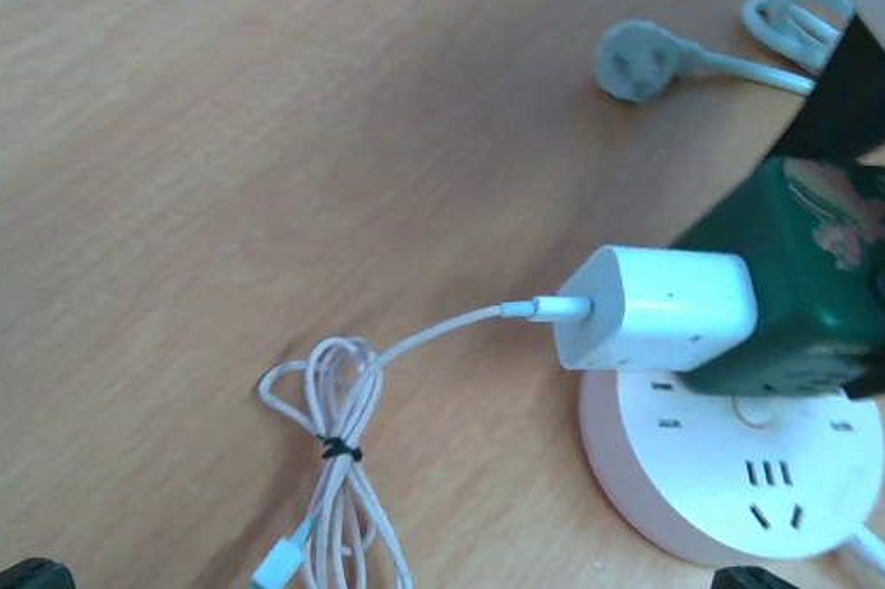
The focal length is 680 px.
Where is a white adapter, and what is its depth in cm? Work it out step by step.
Location: (673, 308)
Opposite edges: (594, 307), (756, 312)
Span in the image = √((756 - 594)² + (312 - 307)²) = 162 px
Physical span ≈ 4.5 cm
Depth = focal length · physical span / span in the image = 680 · 4.5 / 162 = 18.9 cm
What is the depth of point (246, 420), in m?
0.233
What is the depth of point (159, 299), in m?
0.245
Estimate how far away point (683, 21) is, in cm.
34.5
